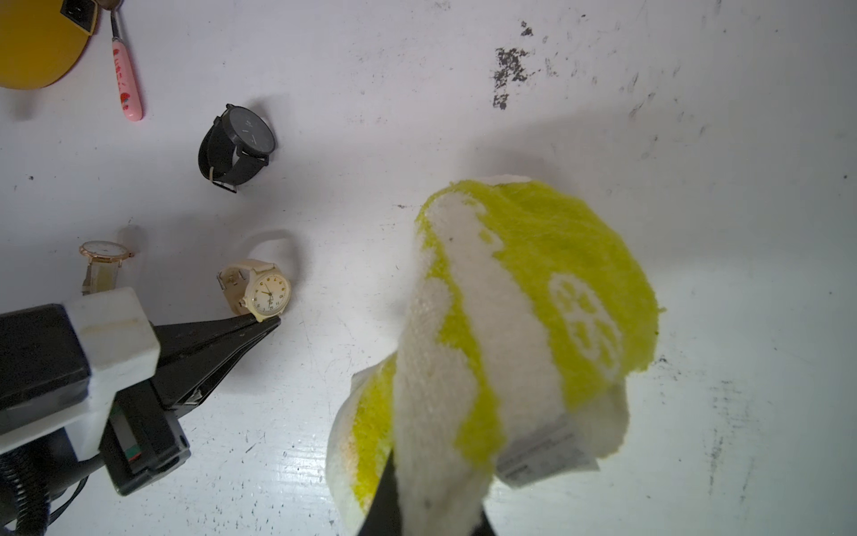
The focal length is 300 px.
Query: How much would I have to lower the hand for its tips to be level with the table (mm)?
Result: 133 millimeters.
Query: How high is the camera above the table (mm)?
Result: 230 millimeters.
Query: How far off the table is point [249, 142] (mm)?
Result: 29 millimeters.
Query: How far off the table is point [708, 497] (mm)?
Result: 0 millimeters.
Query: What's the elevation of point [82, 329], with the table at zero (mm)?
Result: 142 millimeters.
